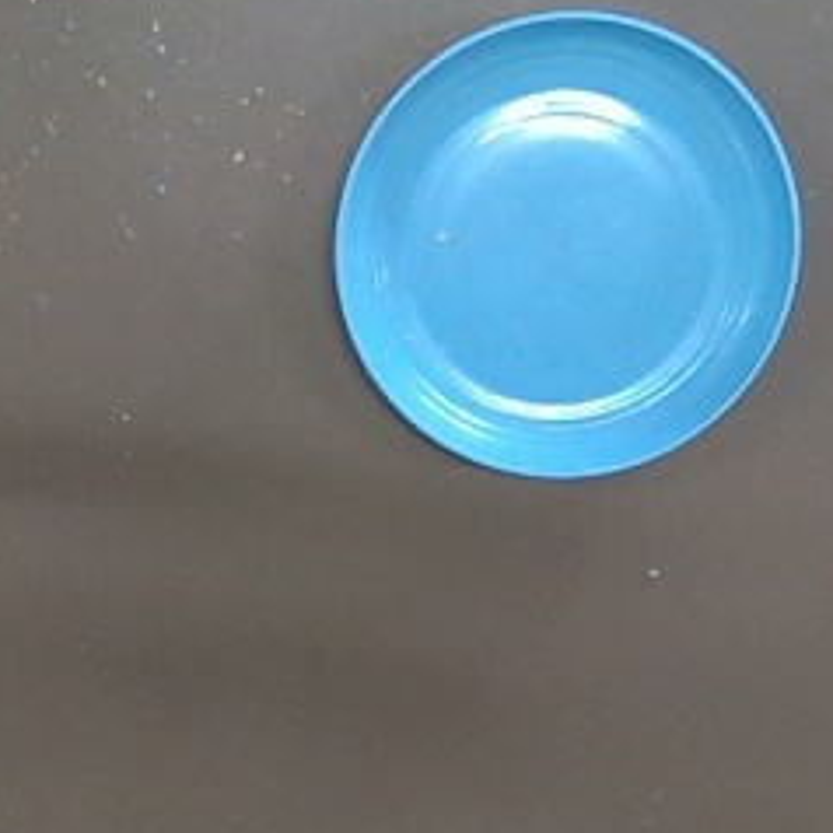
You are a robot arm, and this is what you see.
Query: Would the blue plate at pixel column 572, row 215 go between two walls 400 mm apart? Return a boolean.
Result: True
